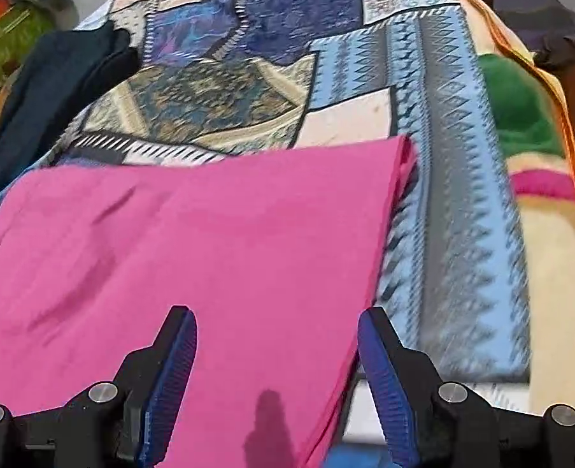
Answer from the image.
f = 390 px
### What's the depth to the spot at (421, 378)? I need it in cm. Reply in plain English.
8.2cm from the camera.

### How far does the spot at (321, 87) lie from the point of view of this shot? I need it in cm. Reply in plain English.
Depth: 40.4cm.

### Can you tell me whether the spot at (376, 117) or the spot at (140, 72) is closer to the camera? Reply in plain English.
The spot at (376, 117) is closest.

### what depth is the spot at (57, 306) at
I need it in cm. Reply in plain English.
Depth: 22.2cm.

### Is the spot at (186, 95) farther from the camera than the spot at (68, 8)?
no

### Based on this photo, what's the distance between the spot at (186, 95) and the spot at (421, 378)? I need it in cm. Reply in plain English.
The distance is about 39.2cm.

